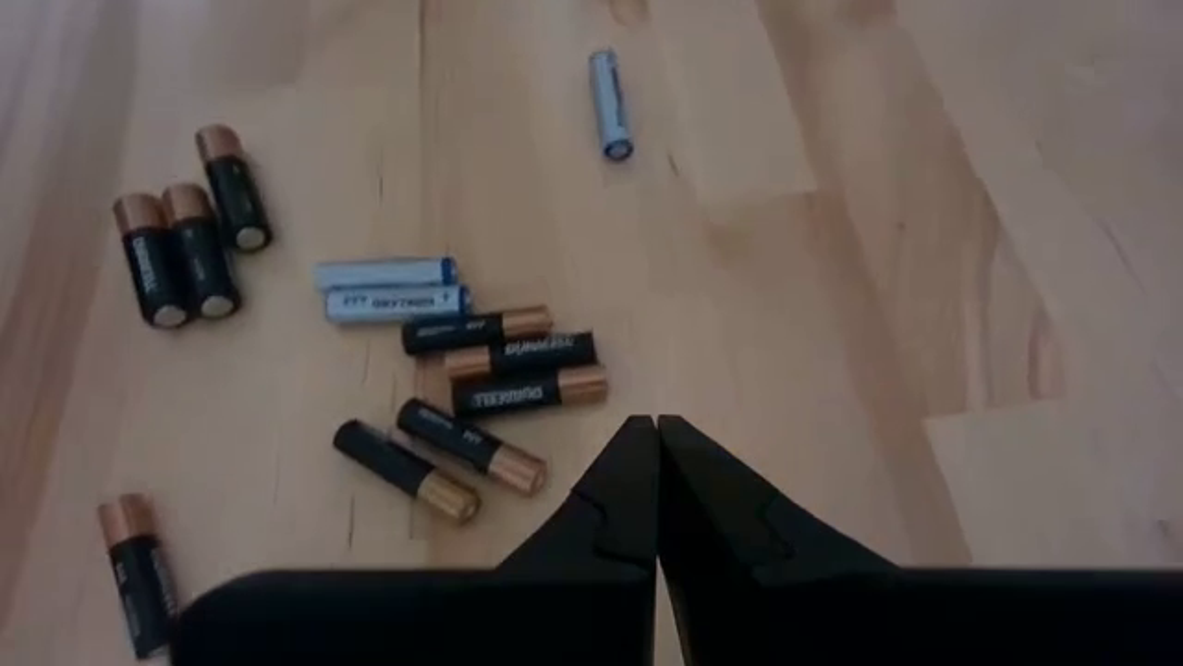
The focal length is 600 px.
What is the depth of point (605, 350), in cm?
17.8
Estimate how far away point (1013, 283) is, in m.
0.178
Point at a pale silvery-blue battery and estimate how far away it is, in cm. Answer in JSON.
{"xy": [409, 271], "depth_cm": 18.2}
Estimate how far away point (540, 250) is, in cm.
19.3
